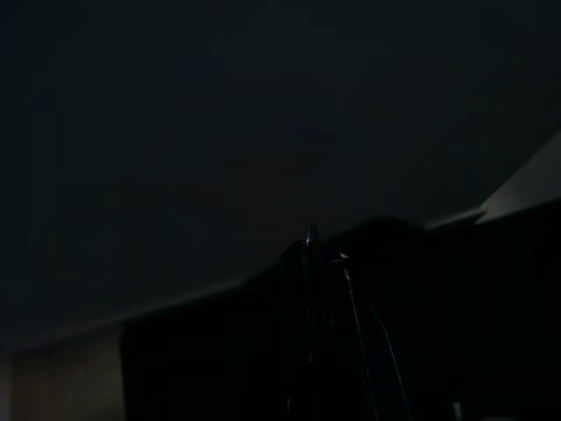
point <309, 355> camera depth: 2.6 in.
